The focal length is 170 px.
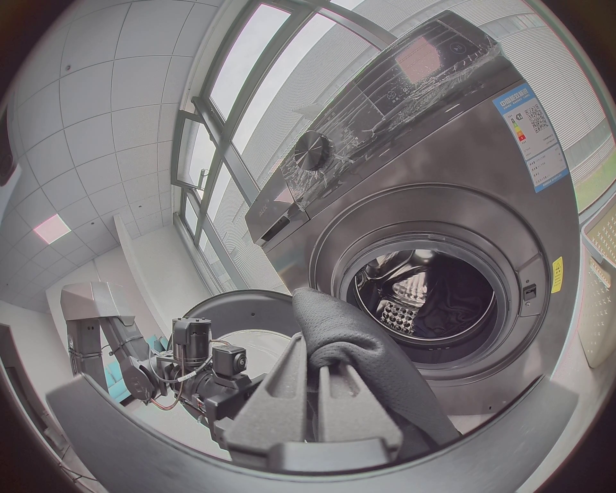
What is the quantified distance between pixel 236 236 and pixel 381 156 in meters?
2.20

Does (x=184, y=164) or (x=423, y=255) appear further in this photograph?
(x=184, y=164)

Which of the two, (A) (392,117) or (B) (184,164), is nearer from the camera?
(A) (392,117)

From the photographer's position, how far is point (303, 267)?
0.37 m

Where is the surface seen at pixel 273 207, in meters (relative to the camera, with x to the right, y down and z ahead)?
(-0.073, -0.079, 0.335)

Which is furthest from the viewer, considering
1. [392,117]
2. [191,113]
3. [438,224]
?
[191,113]

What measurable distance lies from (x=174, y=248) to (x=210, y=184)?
2.32 metres

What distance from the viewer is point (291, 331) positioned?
338mm

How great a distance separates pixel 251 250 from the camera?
6.564 ft

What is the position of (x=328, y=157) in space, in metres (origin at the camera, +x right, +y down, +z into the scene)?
(0.027, -0.125, 0.217)

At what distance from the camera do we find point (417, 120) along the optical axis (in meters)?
0.14

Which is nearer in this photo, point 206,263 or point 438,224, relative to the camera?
point 438,224

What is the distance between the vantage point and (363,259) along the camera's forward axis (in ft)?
0.88

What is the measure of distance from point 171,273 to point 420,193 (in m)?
4.25

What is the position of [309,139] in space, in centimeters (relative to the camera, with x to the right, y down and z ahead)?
(0.0, -15.5, 21.7)

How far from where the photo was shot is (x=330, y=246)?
0.30 m

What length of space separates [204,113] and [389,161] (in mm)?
2282

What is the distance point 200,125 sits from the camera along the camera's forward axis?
1.63 meters

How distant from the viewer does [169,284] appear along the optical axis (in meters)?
2.87

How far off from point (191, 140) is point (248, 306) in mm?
2701

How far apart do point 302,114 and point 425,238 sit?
1190 millimetres

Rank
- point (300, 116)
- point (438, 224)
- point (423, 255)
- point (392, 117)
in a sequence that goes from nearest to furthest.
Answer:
1. point (392, 117)
2. point (438, 224)
3. point (423, 255)
4. point (300, 116)

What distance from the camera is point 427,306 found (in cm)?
37.4
